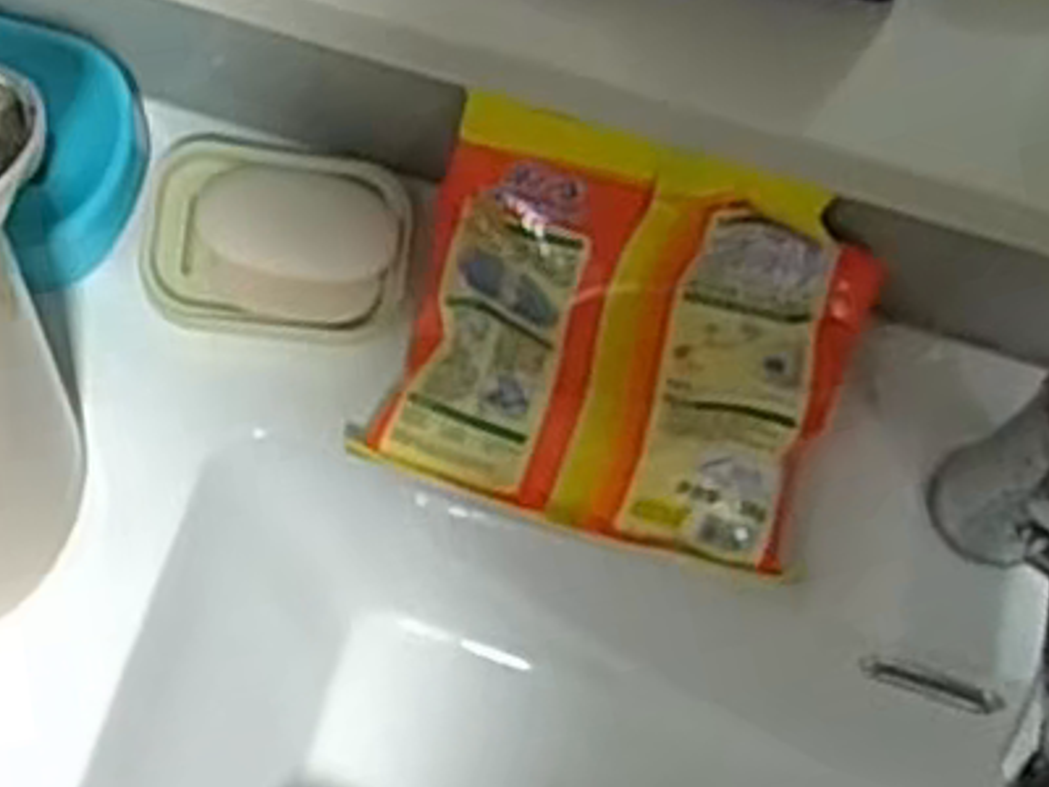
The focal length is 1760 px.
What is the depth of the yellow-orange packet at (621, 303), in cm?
66.3
